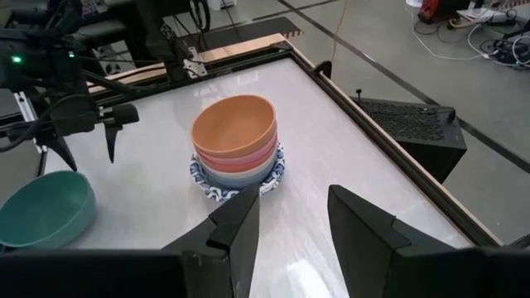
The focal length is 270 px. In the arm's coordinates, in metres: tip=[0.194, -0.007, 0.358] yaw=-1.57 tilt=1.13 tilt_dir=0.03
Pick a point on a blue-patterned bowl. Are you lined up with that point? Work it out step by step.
Blue-patterned bowl: pixel (217, 189)
Going straight down, the gripper lands: below the picture
Error right in the picture ≈ -0.116 m
Error up in the picture ≈ 0.214 m
Picture right, in the arm's axes = (cos(yaw), sin(yaw)) = (cos(-1.57), sin(-1.57)) = (0.001, -1.000)
Picture up, in the arm's axes = (-sin(yaw), cos(yaw)) = (1.000, 0.001)
Move = error right × picture right + error up × picture up = -0.116 × (0.001, -1.000) + 0.214 × (1.000, 0.001) = (0.214, 0.116) m
Target = tip + move = (0.194, -0.007) + (0.214, 0.116) = (0.408, 0.109) m
Distance to move = √(0.214² + 0.116²) = 0.243 m
Lined up (within 0.02 m)? 0.243 ≥ 0.02, so no
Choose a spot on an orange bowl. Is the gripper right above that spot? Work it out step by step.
Orange bowl: pixel (233, 124)
Going straight down, the gripper lands: below the picture
Error right in the picture ≈ -0.088 m
Error up in the picture ≈ 0.323 m
Picture right, in the arm's axes = (cos(yaw), sin(yaw)) = (cos(-1.57), sin(-1.57)) = (0.001, -1.000)
Picture up, in the arm's axes = (-sin(yaw), cos(yaw)) = (1.000, 0.001)
Move = error right × picture right + error up × picture up = -0.088 × (0.001, -1.000) + 0.323 × (1.000, 0.001) = (0.323, 0.088) m
Target = tip + move = (0.194, -0.007) + (0.323, 0.088) = (0.517, 0.081) m
Distance to move = √(0.323² + 0.088²) = 0.335 m
Lined up (within 0.02 m)? 0.335 ≥ 0.02, so no
